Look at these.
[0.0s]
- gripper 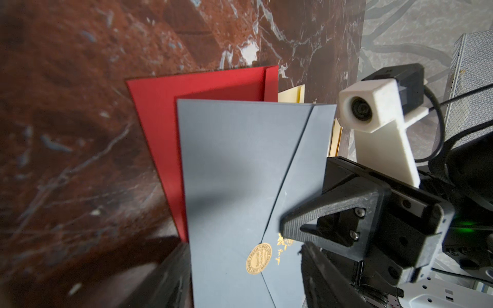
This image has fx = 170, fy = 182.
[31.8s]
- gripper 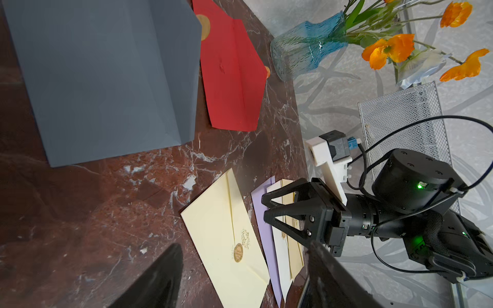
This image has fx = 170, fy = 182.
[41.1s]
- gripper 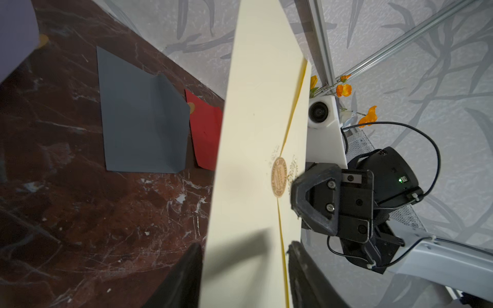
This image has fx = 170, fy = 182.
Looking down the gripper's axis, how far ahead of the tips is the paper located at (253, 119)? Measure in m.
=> 0.018
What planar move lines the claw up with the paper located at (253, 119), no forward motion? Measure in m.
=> right 0.004, then up 0.064
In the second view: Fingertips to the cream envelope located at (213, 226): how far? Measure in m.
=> 0.151
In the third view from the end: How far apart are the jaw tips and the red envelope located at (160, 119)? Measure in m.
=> 0.077
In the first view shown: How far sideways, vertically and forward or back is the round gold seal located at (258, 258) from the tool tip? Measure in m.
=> right 0.010, then down 0.041, then forward 0.023
